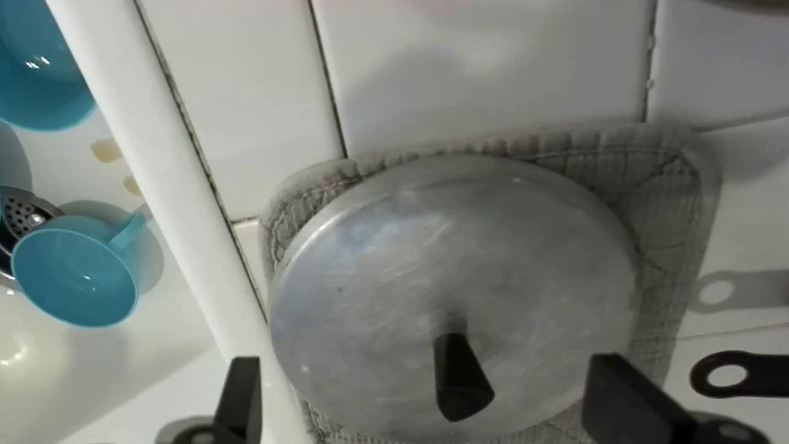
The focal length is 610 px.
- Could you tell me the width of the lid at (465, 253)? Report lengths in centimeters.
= 14
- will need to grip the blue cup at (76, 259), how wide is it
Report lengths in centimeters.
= 10
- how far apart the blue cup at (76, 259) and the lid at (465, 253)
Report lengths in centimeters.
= 36
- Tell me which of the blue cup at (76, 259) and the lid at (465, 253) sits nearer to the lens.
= lid
